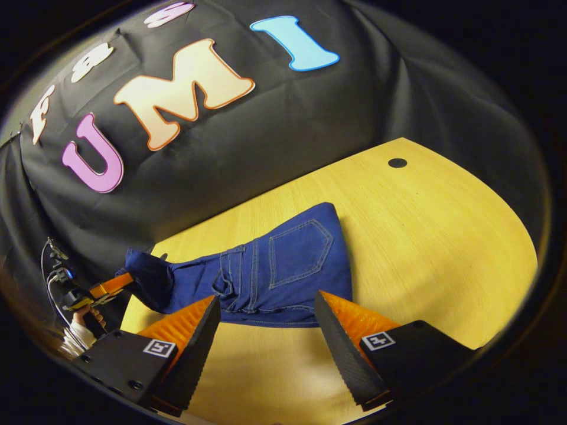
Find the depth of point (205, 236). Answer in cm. about 58.3 centimeters
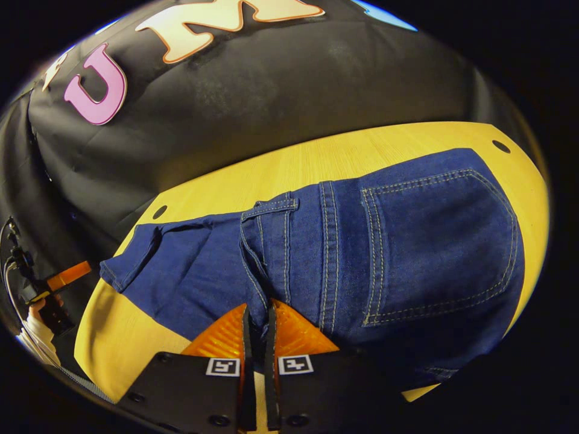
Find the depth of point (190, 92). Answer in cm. about 29.1 centimeters
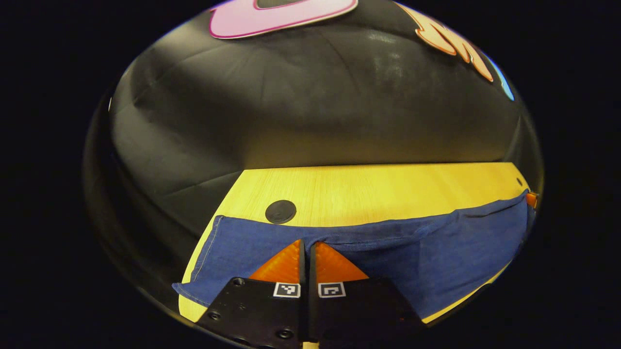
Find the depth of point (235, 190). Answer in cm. about 28.1 centimeters
